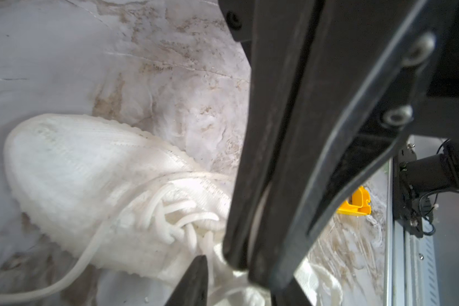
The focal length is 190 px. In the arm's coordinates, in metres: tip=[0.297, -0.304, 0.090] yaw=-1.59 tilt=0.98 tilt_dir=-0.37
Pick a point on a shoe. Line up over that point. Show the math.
Shoe: pixel (117, 195)
Where the gripper would land: (229, 263)
Gap right in the image ≈ -0.063 m
Gap up in the image ≈ 0.034 m
Image right, in the arm's axes = (cos(yaw), sin(yaw)) = (cos(-1.59), sin(-1.59)) = (-0.019, -1.000)
Image up, in the arm's axes = (-sin(yaw), cos(yaw)) = (1.000, -0.019)
Move = gap right · image right + gap up · image up = -0.063 · (-0.019, -1.000) + 0.034 · (1.000, -0.019) = (0.035, 0.062) m
Goal = tip + move = (0.297, -0.304) + (0.035, 0.062) = (0.332, -0.242) m
Distance to move = √(0.035² + 0.062²) = 0.071 m
Lined up before moving (within 0.02 m)? 0.071 ≥ 0.02, so no
